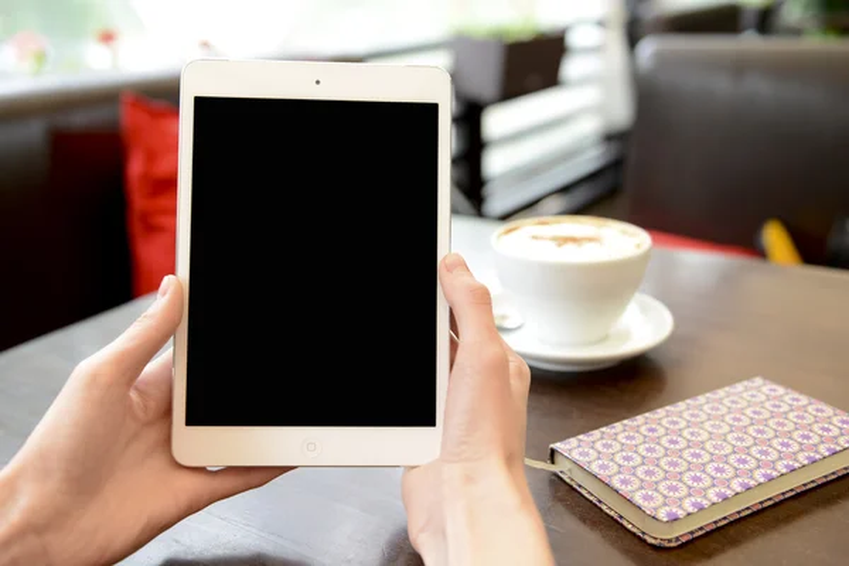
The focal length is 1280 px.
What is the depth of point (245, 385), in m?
0.756
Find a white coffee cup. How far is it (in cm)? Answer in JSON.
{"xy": [570, 273], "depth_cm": 85.7}
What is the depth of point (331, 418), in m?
0.755
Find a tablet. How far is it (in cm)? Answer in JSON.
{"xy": [310, 263], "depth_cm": 76.7}
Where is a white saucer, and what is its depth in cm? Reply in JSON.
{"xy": [603, 353], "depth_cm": 87.7}
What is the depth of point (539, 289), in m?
0.873
